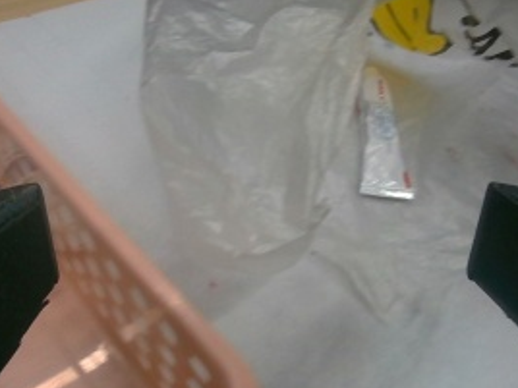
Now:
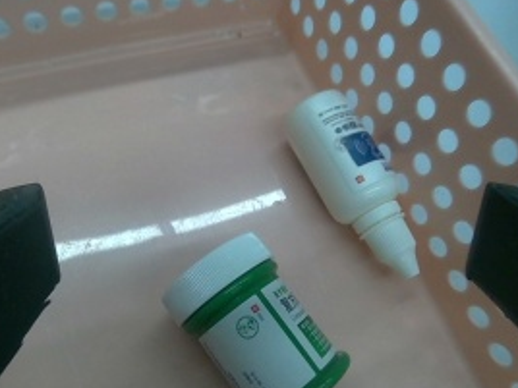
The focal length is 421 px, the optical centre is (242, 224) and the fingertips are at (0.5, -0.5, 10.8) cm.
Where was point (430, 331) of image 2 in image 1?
[74, 311]
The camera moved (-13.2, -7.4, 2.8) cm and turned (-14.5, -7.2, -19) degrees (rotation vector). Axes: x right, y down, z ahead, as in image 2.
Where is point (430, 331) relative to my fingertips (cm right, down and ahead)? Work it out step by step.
In image 1: (74, 311)
Lens distortion: small
Without the rotation = (74, 311) rotated by (14.5, 7.2, 19) degrees = (132, 156)
Disparity in x = 132 - 430 = -298 px
Pixels from centre = 132 - 242 = -110 px
Depth = (focal length · move right - pixels from centre · move ahead) / disparity = (421 · (-13.2) - (-110) · 2.8) / (-298) = (-5557.2 - (-308)) / (-298) = -5249.2 / (-298) = 17.6 cm
Right of the camera = (x - centre x) · depth / focal length = (430 - 242) · 17.6 / 421 = 7.9 cm
Down from the camera = (y - centre y) · depth / focal length = (331 - 224) · 17.6 / 421 = 4.5 cm
From the fingertips = (right, down, depth) - fingertips = (7.9, 4.5, 17.6) - (0.5, -0.5, 10.8) = (7.4, 5.0, 6.8) cm
Between the fingers? no
